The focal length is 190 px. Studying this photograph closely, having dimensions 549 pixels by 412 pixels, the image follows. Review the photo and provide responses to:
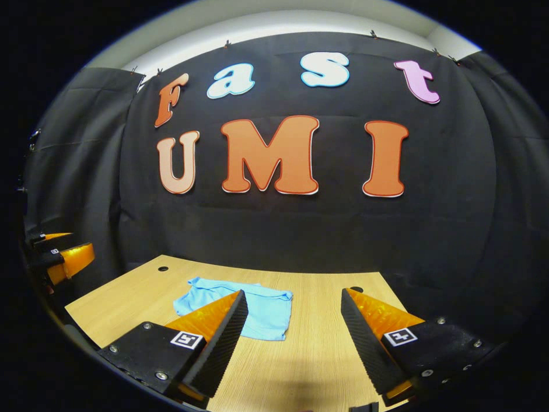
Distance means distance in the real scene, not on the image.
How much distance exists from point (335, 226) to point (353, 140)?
336 millimetres

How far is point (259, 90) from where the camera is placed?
57.9 cm

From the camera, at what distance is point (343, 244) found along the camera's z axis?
630mm

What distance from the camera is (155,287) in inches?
20.48

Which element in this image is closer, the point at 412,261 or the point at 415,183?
the point at 415,183

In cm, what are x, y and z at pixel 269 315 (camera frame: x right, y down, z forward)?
(-2.1, 33.4, 42.6)

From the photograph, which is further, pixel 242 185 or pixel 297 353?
pixel 242 185

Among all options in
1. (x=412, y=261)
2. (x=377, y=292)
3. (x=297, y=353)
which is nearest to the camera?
(x=297, y=353)

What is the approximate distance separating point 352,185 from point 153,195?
869mm

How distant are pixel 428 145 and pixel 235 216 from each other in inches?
30.56

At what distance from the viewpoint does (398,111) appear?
465mm

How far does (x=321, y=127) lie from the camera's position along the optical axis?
550mm

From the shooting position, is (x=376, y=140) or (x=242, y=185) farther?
(x=242, y=185)

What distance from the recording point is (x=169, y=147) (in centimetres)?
71.1

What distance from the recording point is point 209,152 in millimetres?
662

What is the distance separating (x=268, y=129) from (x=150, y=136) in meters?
0.63

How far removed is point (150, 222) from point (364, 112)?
41.56 inches

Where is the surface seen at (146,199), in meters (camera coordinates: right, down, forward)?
(-0.640, -0.044, 0.770)

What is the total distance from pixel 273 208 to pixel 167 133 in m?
0.64

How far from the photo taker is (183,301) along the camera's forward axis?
46.1 cm

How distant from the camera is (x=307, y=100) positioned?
54.5 centimetres

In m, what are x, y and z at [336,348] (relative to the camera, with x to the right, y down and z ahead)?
(0.132, 0.364, 0.284)

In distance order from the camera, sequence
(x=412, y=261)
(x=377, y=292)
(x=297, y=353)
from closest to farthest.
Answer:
1. (x=297, y=353)
2. (x=377, y=292)
3. (x=412, y=261)
